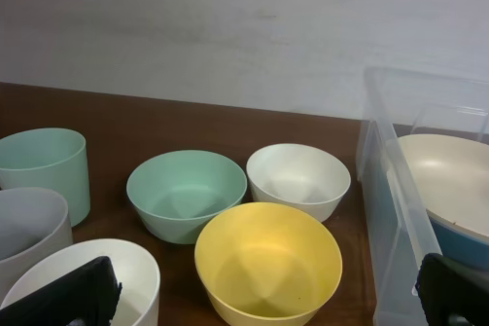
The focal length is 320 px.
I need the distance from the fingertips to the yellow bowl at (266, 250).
219 mm
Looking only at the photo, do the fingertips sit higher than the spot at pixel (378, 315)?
yes
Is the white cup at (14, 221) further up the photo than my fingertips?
yes
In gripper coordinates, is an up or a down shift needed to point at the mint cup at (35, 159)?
down
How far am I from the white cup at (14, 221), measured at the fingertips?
243 mm
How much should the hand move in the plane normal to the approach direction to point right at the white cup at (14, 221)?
196 mm left, 75 mm down
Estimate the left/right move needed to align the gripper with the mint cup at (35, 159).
236 mm left
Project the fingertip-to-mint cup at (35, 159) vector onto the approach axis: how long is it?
209 mm
